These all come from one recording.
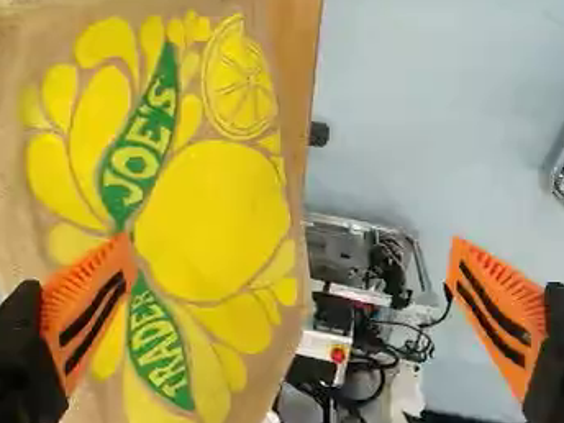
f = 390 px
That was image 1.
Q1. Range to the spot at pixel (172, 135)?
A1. Maybe 33.7 cm.

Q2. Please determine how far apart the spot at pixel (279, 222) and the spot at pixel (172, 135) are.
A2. Approximately 17.6 cm.

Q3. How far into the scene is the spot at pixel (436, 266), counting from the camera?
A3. Around 130.9 cm.

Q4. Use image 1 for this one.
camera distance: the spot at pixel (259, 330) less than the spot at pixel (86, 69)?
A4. nope

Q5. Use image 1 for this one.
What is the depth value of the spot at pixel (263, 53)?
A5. Roughly 39.5 cm from the viewpoint.

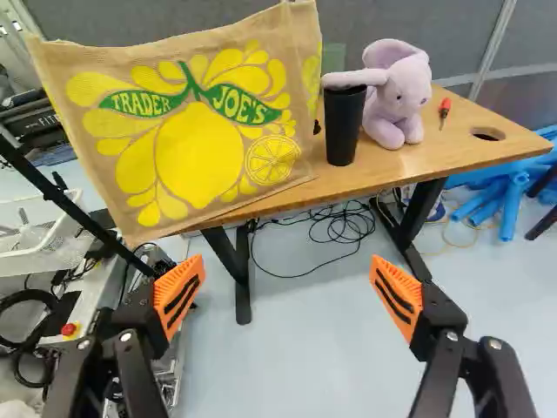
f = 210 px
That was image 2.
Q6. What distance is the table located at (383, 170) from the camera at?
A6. I'd estimate 49.6 cm.

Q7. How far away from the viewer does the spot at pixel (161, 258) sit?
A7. The depth is 81.0 cm.

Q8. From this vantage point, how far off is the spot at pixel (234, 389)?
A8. The depth is 80.1 cm.

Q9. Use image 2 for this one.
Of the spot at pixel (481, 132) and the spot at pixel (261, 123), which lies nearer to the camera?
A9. The spot at pixel (261, 123) is closest.

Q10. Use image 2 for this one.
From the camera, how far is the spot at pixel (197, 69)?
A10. About 36.3 cm.

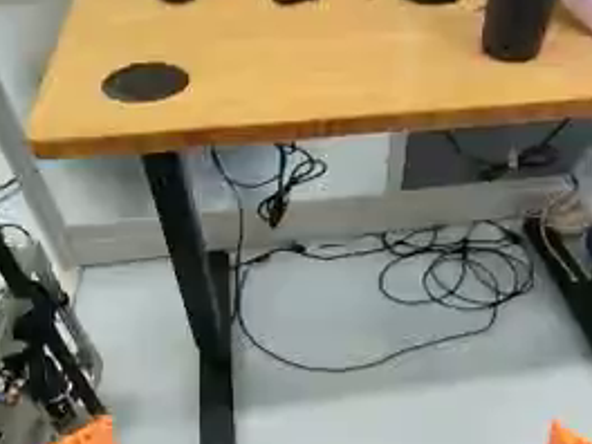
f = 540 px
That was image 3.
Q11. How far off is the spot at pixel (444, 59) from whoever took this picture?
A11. Its depth is about 66.2 cm.

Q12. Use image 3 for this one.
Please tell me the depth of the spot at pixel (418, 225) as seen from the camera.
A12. The camera is 149.1 cm from the spot at pixel (418, 225).

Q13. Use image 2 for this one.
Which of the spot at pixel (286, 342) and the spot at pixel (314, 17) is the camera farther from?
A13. The spot at pixel (286, 342) is further.

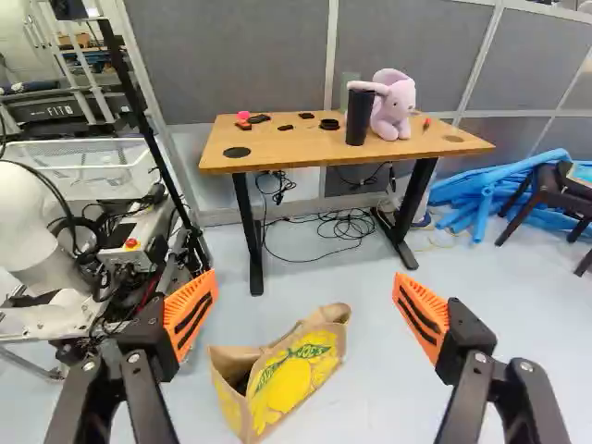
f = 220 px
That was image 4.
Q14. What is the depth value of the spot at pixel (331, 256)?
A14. Around 133.0 cm.

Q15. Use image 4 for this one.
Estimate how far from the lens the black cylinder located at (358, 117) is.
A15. 73.6 cm, roughly.

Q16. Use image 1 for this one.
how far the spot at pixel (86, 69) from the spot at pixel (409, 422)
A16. roughly 93.4 cm

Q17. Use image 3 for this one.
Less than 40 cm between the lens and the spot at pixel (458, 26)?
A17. nope

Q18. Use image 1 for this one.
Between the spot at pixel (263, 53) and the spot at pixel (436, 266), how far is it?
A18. ~111.0 cm

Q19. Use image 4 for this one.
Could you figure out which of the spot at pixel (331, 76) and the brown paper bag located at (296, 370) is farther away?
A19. It's the spot at pixel (331, 76).

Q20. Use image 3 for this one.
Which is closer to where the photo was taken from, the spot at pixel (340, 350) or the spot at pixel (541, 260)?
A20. Closer: the spot at pixel (340, 350)

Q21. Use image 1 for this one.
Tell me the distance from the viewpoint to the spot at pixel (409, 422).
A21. The depth is 89.4 cm.

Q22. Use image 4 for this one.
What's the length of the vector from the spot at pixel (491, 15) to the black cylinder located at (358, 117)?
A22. They're about 112.3 cm apart.

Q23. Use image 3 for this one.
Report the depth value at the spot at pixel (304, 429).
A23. About 103.4 cm.

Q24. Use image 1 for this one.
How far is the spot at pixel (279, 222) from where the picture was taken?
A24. Estimated at 46.7 cm.

